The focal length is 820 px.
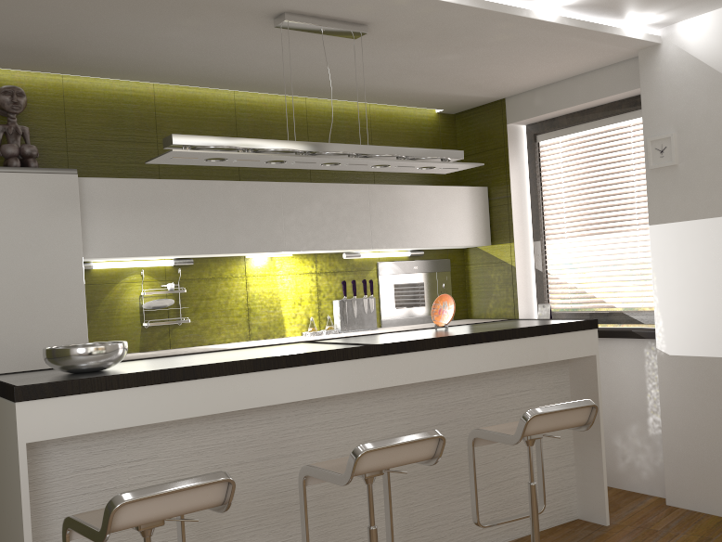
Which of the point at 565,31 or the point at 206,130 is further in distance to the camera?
the point at 206,130

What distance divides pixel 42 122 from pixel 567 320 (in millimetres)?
3119

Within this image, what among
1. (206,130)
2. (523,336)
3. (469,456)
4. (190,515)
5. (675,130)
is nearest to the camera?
(190,515)

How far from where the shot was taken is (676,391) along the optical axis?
4.63 meters

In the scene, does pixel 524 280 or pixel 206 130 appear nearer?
pixel 206 130

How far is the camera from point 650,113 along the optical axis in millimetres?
4705

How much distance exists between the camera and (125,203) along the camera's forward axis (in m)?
4.57

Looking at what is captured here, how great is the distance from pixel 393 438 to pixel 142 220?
7.66 ft

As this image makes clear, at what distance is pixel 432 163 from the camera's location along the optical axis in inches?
162

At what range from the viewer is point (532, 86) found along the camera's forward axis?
5533 millimetres

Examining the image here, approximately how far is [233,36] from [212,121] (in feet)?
3.82

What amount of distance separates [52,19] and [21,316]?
1418mm

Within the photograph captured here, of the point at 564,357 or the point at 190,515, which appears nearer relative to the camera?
the point at 190,515

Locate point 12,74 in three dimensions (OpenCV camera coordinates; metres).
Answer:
(-1.89, -1.07, 4.61)

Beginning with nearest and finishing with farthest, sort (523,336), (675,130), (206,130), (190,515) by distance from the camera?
(190,515) → (523,336) → (675,130) → (206,130)

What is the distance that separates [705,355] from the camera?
176 inches

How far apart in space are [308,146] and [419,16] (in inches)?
32.9

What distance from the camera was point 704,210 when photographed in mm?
4431

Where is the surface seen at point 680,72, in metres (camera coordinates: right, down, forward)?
(1.79, -1.11, 4.52)

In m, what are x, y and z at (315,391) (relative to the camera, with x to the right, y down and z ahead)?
(-0.19, 0.50, 3.46)

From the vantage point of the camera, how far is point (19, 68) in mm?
4506

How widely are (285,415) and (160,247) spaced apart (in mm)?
1520

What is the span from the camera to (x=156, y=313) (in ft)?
16.3
